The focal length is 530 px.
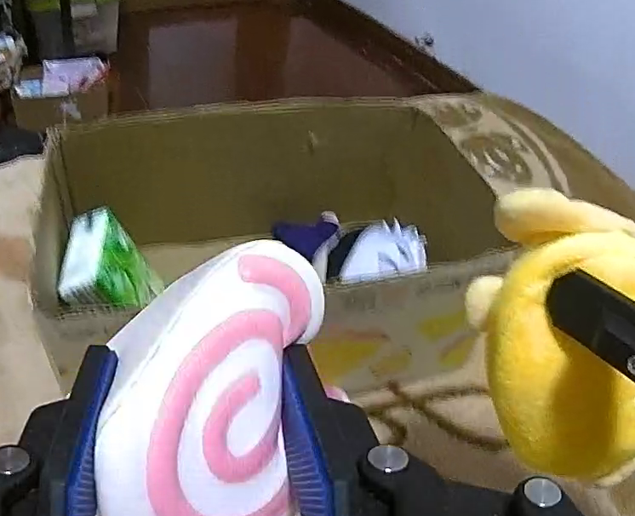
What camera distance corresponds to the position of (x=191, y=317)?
0.337 feet

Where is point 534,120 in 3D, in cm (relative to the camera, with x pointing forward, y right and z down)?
(65.9, 30.3, -17.7)

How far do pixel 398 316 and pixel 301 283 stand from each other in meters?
0.145

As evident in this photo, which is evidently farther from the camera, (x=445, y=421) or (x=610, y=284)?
(x=445, y=421)

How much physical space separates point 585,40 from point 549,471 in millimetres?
1337

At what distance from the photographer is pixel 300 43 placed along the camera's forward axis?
6.048 feet

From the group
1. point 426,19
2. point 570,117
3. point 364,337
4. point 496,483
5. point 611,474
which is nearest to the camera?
point 611,474

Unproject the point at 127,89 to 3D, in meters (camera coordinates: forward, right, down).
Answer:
(1.397, -0.540, -0.491)

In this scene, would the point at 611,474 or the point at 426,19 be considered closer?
the point at 611,474

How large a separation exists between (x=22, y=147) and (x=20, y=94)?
20.5 centimetres

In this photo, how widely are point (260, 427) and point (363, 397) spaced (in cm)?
21.7

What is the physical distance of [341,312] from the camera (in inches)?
9.32

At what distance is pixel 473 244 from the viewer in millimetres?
313

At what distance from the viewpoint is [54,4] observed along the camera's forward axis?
4.016ft

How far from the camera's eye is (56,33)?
1261mm

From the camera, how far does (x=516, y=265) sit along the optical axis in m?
0.169

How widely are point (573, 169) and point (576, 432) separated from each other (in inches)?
19.80

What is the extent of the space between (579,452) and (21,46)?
4.593 feet

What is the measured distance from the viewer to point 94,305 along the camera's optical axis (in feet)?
0.807

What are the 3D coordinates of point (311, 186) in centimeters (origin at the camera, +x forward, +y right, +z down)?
(36.9, -0.3, -5.0)

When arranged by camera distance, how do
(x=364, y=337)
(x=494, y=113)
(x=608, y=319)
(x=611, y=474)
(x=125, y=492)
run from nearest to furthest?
(x=125, y=492), (x=608, y=319), (x=611, y=474), (x=364, y=337), (x=494, y=113)

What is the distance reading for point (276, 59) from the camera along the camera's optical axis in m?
1.705

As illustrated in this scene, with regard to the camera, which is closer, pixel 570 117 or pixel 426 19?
pixel 570 117
